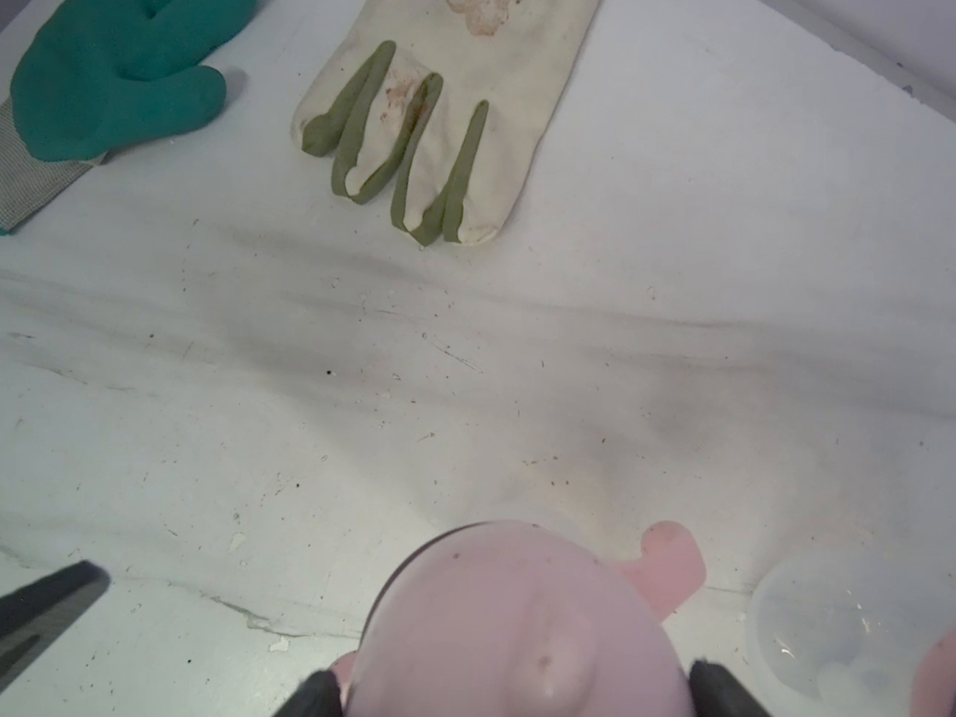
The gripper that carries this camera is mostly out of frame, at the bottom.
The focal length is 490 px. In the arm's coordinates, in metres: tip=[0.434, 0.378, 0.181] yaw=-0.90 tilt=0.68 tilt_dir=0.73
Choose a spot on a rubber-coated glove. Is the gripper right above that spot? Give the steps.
Rubber-coated glove: at (112, 86)
Going straight down, the gripper lands at: (515, 695)
Gap right in the image ≈ -0.247 m
Gap up in the image ≈ 0.266 m
Image right, in the arm's axes = (cos(yaw), sin(yaw)) = (cos(-0.90), sin(-0.90)) = (0.622, -0.783)
Image up, in the arm's axes = (-sin(yaw), cos(yaw)) = (0.783, 0.622)
Move = gap right · image right + gap up · image up = -0.247 · (0.622, -0.783) + 0.266 · (0.783, 0.622) = (0.055, 0.359) m
Goal = tip + move = (0.434, 0.378) + (0.055, 0.359) = (0.489, 0.737) m
Distance to move = √(0.055² + 0.359²) = 0.363 m
Lined up (within 0.02 m)? 0.363 ≥ 0.02, so no
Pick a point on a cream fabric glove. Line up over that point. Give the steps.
Cream fabric glove: at (429, 101)
Going straight down, the gripper lands at: (515, 695)
Gap right in the image ≈ -0.056 m
Gap up in the image ≈ 0.254 m
Image right, in the arm's axes = (cos(yaw), sin(yaw)) = (cos(-0.90), sin(-0.90)) = (0.622, -0.783)
Image up, in the arm's axes = (-sin(yaw), cos(yaw)) = (0.783, 0.622)
Move = gap right · image right + gap up · image up = -0.056 · (0.622, -0.783) + 0.254 · (0.783, 0.622) = (0.164, 0.202) m
Goal = tip + move = (0.434, 0.378) + (0.164, 0.202) = (0.598, 0.580) m
Distance to move = √(0.164² + 0.202²) = 0.260 m
Lined up before moving (within 0.02 m)? 0.260 ≥ 0.02, so no
